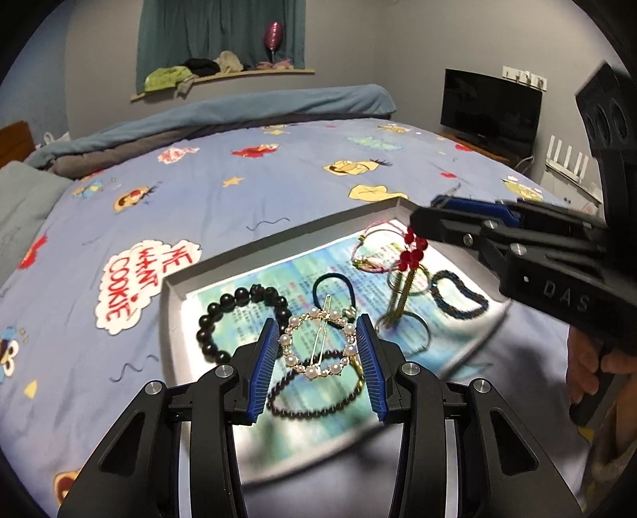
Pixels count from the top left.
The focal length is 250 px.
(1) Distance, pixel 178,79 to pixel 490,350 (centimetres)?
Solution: About 224.0 centimetres apart.
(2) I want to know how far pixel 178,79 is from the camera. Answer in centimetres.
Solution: Maybe 127.1 centimetres.
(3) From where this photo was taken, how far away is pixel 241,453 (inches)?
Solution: 4.7 inches from the camera.
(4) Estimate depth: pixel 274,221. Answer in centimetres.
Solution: Its depth is about 32.2 centimetres.
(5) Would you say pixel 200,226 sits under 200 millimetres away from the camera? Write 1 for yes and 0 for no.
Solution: 0
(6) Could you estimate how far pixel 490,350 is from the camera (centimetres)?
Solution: I'd estimate 16.6 centimetres.
